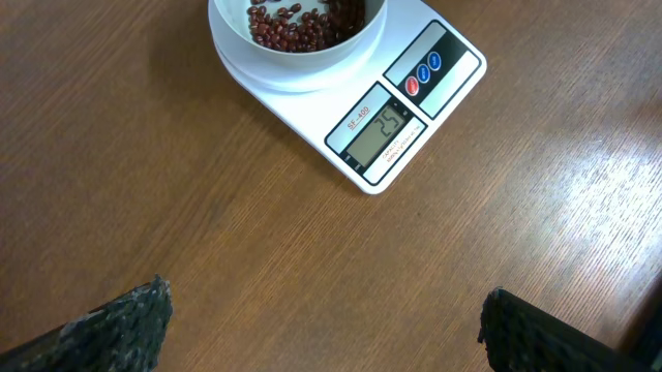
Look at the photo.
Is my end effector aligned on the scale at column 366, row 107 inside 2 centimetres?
No.
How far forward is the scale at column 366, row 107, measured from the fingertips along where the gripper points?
About 202 millimetres.
